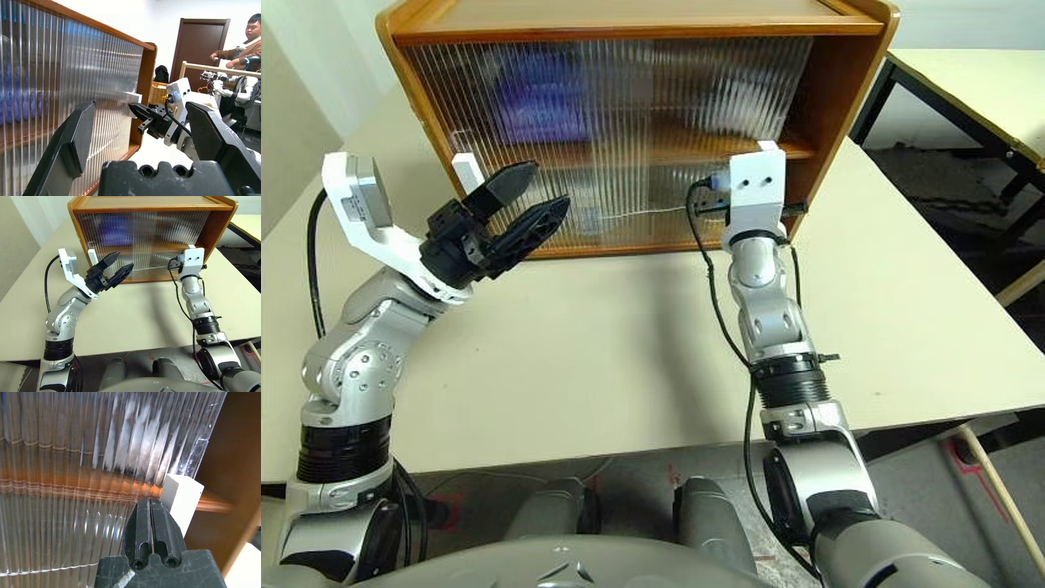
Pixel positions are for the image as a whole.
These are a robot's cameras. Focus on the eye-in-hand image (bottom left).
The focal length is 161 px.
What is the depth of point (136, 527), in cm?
7.5
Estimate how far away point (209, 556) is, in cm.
6.5
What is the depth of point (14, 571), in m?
0.154
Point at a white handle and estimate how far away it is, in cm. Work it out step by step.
Position in the image: (180, 499)
Edge pixels: (160, 496), (195, 510)
Size in pixels = sqrt((195 - 160)^2 + (510 - 496)^2) = 38 px
True size ≈ 2.5 cm
Depth = focal length * true size / size in pixels = 161 * 2.5 / 38 = 10.6 cm
